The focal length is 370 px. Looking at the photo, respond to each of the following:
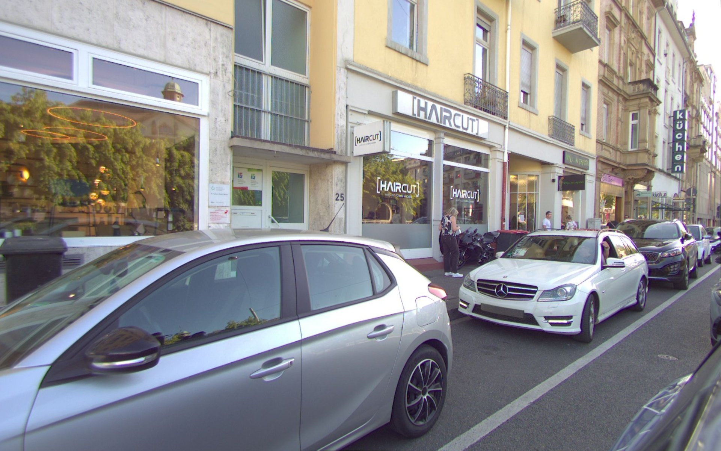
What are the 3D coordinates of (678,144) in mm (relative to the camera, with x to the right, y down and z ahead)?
(25077, -5732, 29009)

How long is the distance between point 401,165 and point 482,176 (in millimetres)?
4609

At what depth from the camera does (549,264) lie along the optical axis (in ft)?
17.6

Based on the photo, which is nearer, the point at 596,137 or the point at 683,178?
the point at 596,137

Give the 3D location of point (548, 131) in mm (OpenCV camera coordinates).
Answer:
(7387, -3286, 14251)

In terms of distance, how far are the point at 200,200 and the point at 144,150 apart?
17.0ft

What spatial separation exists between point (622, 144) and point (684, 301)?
16.2 meters

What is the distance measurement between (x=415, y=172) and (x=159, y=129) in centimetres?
644

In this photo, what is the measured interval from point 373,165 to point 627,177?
15761 mm

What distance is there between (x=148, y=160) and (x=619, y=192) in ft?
73.1

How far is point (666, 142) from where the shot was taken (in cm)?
2800

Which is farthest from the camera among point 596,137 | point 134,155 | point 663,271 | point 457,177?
point 596,137

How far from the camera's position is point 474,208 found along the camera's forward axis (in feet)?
45.6

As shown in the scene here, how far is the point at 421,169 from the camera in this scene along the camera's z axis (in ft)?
33.7

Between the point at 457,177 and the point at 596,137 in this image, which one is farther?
the point at 596,137

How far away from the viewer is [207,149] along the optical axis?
19.8ft

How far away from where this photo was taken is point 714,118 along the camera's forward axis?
156 feet

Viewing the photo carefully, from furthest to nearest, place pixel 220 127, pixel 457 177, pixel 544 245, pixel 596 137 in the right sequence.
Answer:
pixel 596 137 > pixel 457 177 > pixel 544 245 > pixel 220 127

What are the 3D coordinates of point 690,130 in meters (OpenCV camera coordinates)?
(30.57, -7.90, 34.00)

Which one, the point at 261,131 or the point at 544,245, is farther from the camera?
the point at 261,131

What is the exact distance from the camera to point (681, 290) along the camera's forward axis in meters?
8.47

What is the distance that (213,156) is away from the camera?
6026 mm

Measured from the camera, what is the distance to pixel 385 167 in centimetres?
1597
